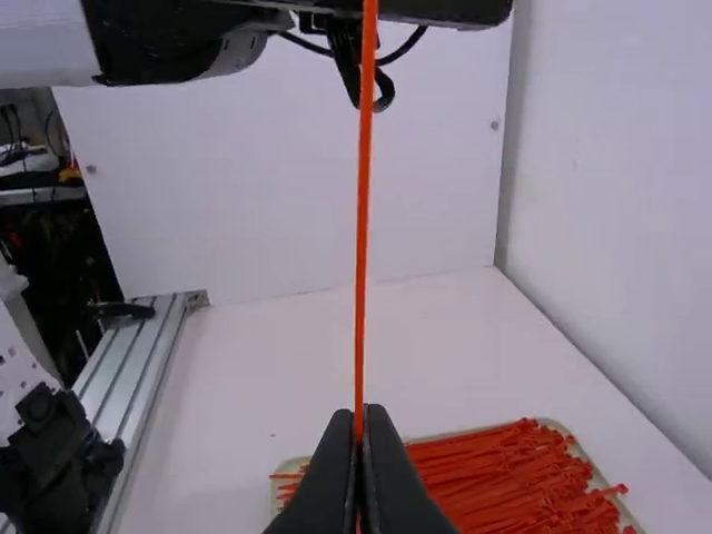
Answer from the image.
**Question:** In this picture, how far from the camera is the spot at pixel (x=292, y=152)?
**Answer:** 0.783 m.

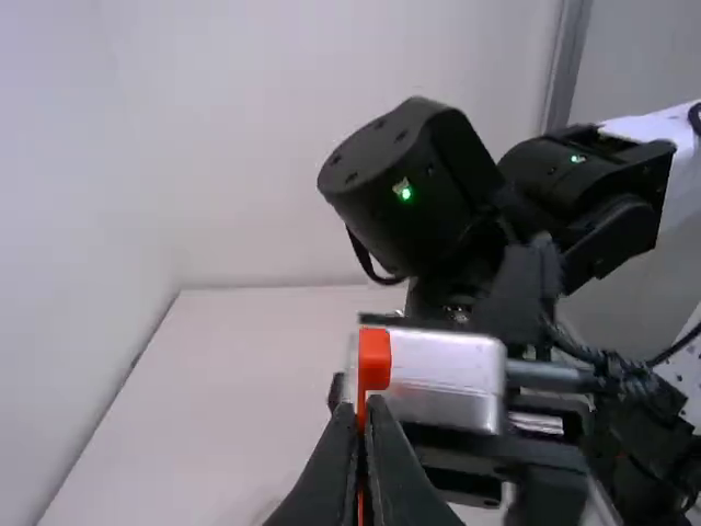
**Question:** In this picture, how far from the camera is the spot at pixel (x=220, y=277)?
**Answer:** 0.981 m.

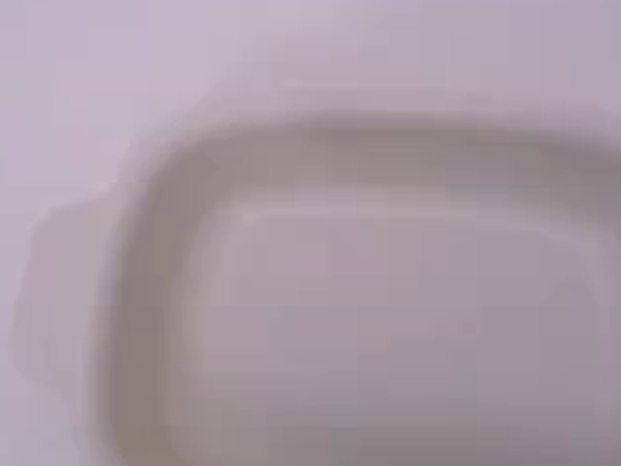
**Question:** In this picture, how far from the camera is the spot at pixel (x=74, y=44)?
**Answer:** 0.303 m.

